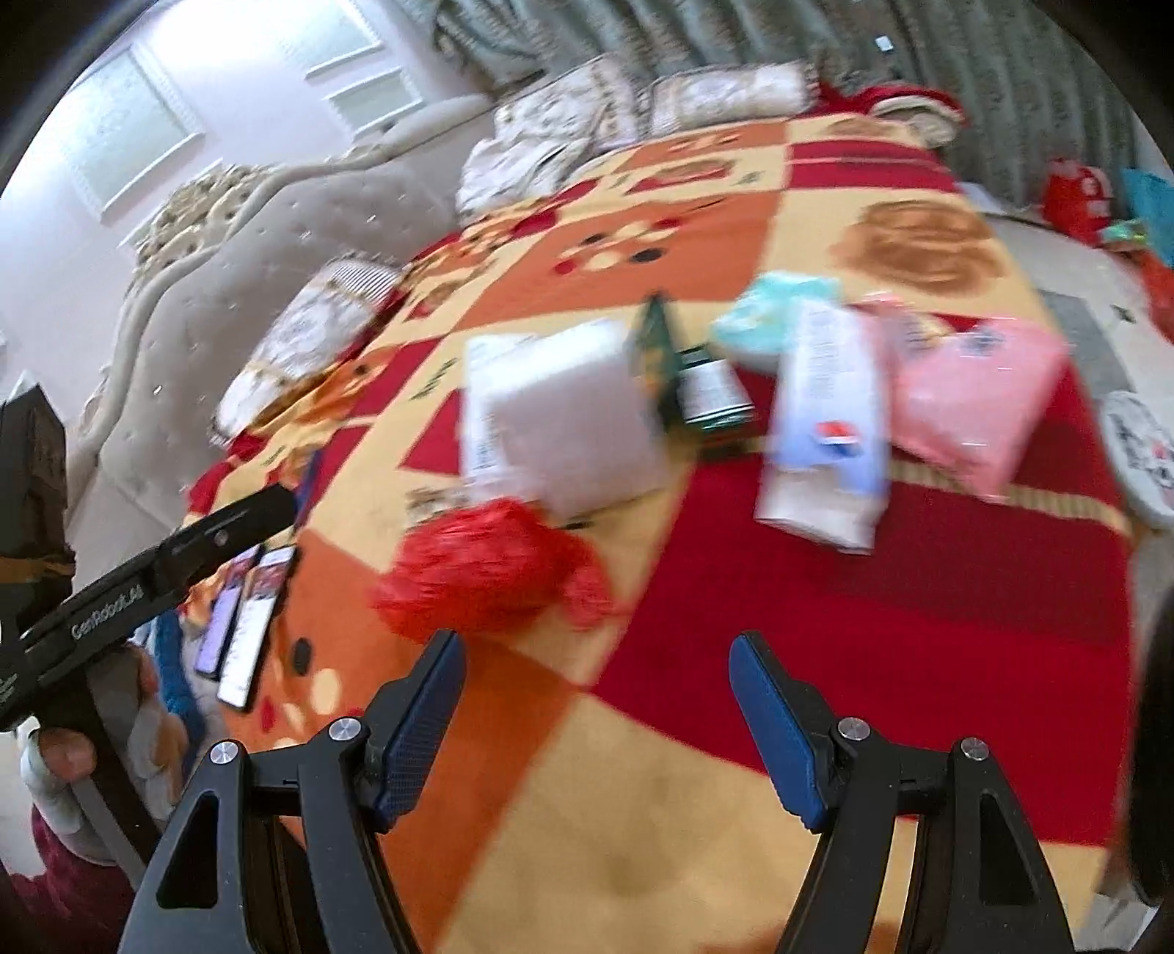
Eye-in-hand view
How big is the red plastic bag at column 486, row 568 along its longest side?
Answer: 9.4 centimeters
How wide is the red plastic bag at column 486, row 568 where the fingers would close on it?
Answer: 5.7 centimeters
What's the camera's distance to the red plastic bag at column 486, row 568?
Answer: 17.6 centimeters
